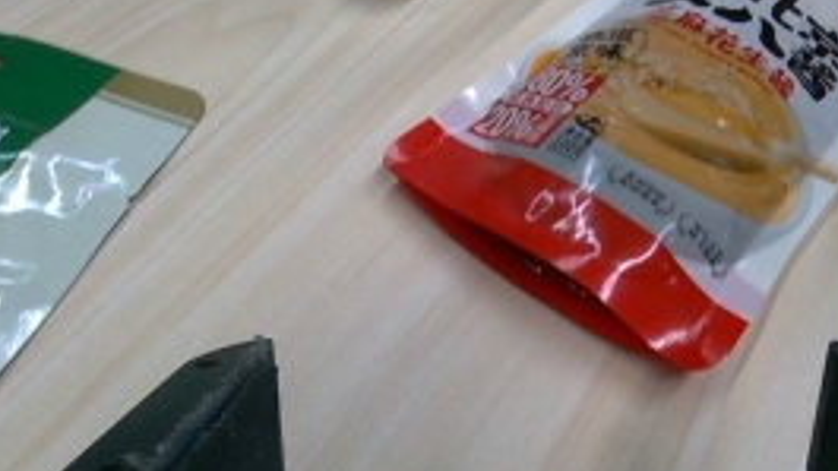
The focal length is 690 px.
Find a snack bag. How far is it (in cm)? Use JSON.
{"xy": [634, 169], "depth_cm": 15.6}
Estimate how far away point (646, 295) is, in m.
0.145
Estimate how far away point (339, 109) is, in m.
0.185
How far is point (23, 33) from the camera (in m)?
0.190
